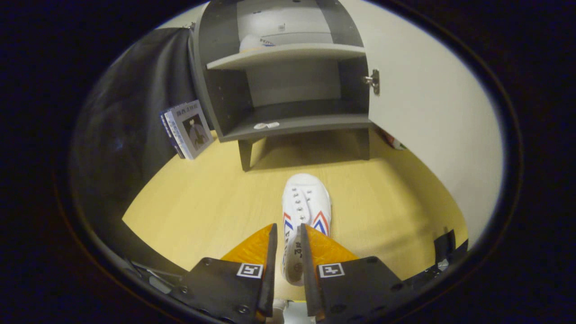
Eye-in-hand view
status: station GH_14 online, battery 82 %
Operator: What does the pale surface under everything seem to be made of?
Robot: Wood or wood-effect laminate
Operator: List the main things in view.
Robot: Shoe, open cabinet, books or book-like boxes, gripper jaws
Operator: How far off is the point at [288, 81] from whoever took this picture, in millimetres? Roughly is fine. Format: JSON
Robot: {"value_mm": 462}
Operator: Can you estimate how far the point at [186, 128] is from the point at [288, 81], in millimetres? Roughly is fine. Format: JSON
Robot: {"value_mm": 437}
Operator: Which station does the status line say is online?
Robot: The station online is GH_14.
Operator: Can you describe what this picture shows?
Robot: A wrist-mounted fisheye view of a gripper over a white sneaker on a pale wood-look surface, with an open grey cabinet behind it.
